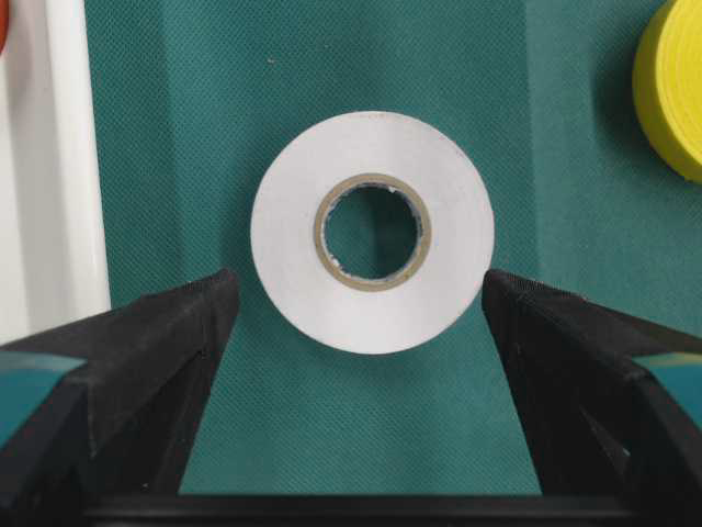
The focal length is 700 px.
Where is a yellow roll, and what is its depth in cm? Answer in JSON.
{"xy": [669, 55], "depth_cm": 21.4}
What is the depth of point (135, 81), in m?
0.232
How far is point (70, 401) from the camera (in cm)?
9.1
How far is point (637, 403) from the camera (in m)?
0.091
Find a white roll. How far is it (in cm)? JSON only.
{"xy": [391, 313], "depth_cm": 21.7}
